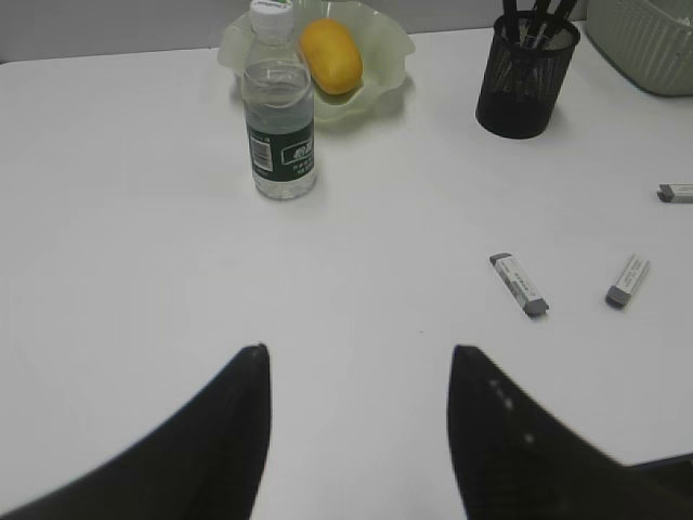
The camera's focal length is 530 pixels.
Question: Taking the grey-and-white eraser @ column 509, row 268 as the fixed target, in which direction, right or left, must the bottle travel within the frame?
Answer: right

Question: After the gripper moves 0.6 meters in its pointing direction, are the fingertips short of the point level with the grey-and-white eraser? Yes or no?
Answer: No.

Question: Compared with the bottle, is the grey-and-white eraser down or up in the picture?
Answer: down

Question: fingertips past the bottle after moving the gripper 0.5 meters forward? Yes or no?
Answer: Yes.

